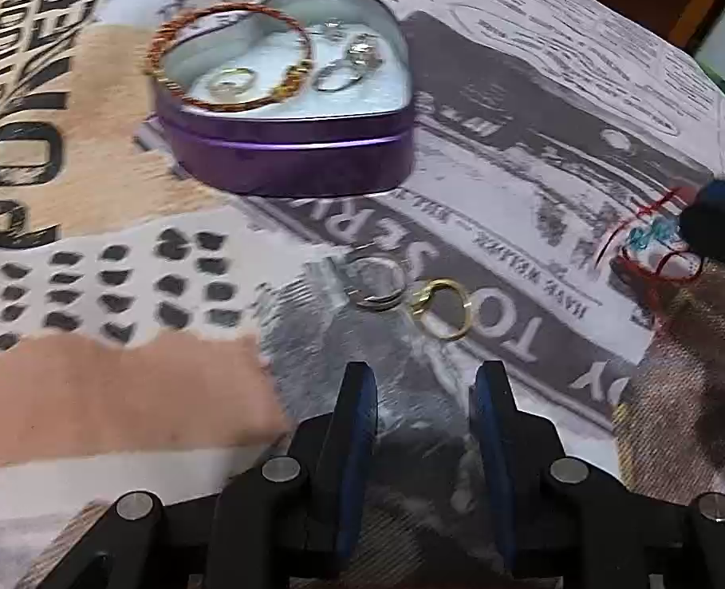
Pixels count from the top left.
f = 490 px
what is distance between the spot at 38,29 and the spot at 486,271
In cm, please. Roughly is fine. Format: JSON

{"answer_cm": 26}

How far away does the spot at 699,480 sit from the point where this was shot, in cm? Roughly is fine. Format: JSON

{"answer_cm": 12}

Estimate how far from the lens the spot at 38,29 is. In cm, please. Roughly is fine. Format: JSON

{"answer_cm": 19}

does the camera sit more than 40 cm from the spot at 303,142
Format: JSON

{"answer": false}

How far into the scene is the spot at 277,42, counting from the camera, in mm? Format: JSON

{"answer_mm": 176}

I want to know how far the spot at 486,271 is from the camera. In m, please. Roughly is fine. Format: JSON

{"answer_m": 0.15}

